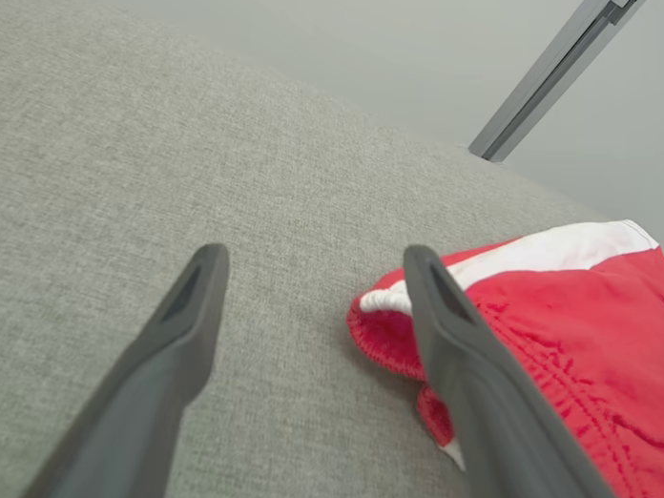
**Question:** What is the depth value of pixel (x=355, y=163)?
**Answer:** 0.266 meters

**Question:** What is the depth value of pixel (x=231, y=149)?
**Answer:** 0.224 meters

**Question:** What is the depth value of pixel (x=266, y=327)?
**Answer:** 0.163 meters

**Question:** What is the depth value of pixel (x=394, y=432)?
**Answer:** 0.158 meters

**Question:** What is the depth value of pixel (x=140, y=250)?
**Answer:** 0.162 meters

